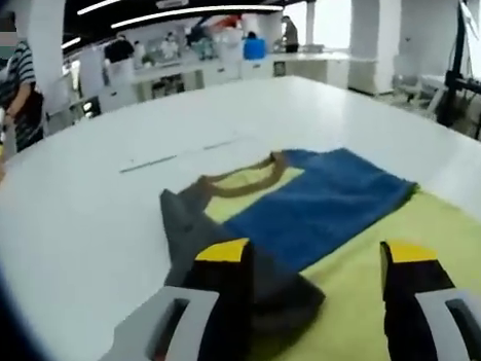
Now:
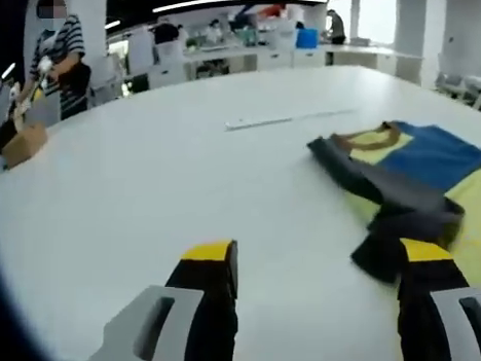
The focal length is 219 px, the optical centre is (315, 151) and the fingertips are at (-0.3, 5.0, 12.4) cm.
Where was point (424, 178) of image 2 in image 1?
[283, 245]
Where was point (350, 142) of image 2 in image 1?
[215, 186]
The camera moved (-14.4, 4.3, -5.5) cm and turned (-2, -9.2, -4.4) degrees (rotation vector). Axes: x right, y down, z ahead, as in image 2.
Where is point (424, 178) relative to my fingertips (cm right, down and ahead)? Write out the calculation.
Same point in image 1: (283, 245)
Lens distortion: too large to triangulate
Depth by eye ~ 26.4 cm
Right of the camera ~ 14.6 cm
Down from the camera ~ 3.6 cm
From the fingertips = (right, down, depth) - fingertips = (14.6, 3.6, 26.4) - (-0.3, 5.0, 12.4) = (14.9, -1.4, 14.0) cm
Between the fingers? no
